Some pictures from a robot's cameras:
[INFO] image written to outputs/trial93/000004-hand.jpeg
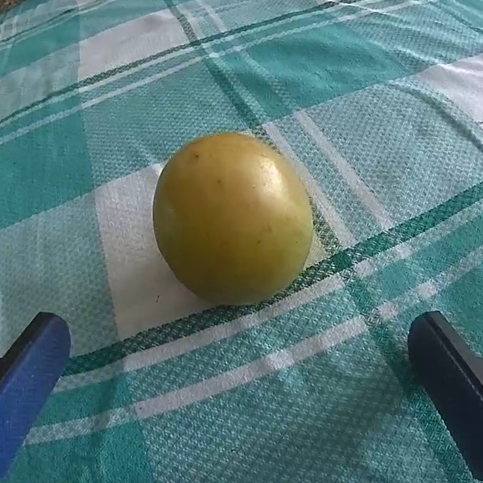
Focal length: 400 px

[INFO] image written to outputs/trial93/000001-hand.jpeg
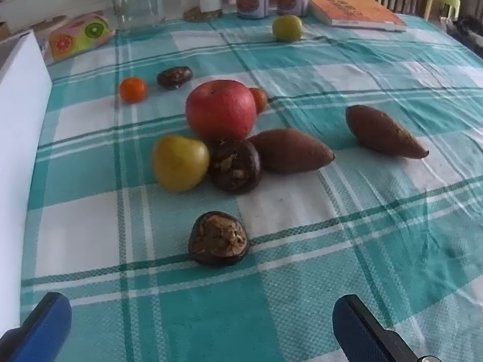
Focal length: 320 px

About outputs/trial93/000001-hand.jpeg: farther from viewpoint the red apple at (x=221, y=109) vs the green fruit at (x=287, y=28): The green fruit.
